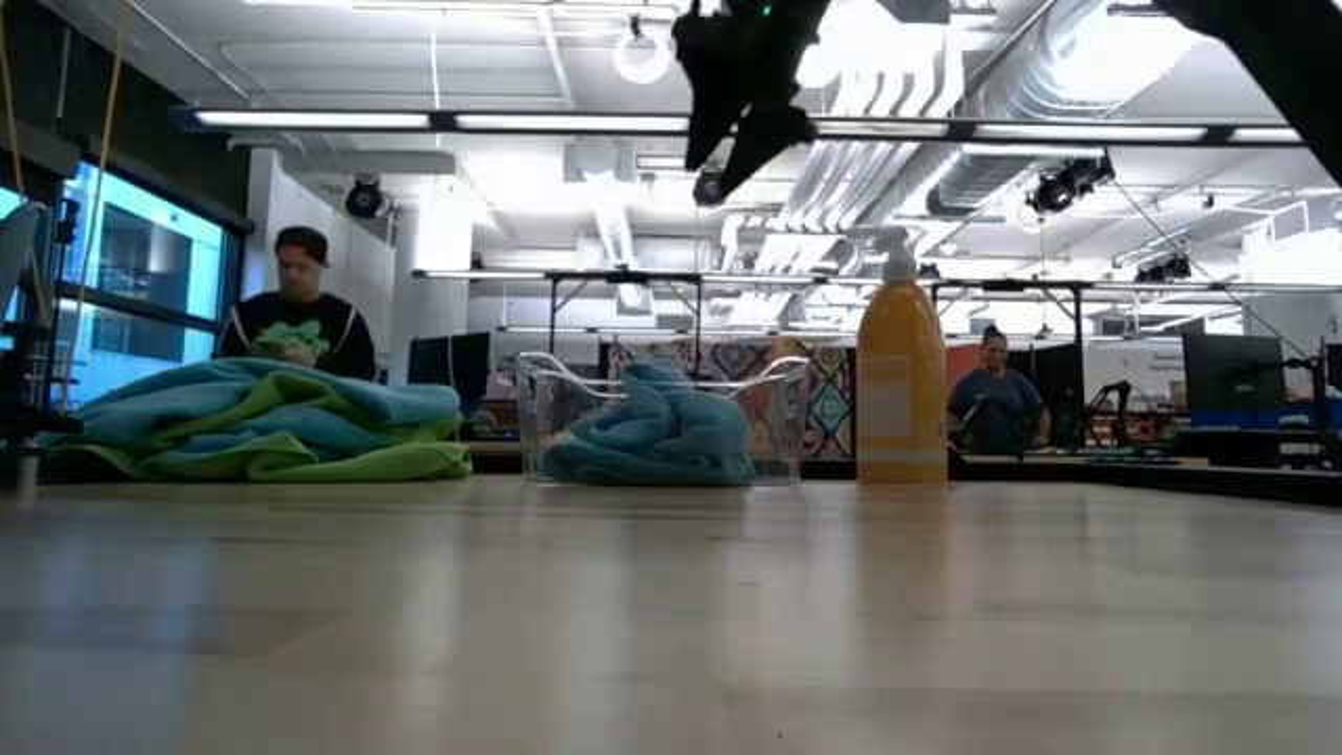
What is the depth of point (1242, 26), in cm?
42.8
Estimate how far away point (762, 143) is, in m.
0.599
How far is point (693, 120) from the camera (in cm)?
54.9
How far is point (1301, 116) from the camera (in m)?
0.421
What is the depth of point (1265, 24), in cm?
41.4
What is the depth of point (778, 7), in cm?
53.4
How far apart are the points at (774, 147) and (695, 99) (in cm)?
9.0
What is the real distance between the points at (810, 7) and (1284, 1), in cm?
29.5
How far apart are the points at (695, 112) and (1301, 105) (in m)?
0.390
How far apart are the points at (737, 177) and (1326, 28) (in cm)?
38.5
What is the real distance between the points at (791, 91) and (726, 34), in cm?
10.6
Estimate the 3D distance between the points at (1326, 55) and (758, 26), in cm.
35.6
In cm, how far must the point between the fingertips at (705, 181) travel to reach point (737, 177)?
3.4
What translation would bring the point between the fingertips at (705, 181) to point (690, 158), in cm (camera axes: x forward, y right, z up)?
-3.0, -1.3, 1.0
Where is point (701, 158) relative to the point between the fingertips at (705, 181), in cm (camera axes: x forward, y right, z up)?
-3.6, -0.5, 0.8
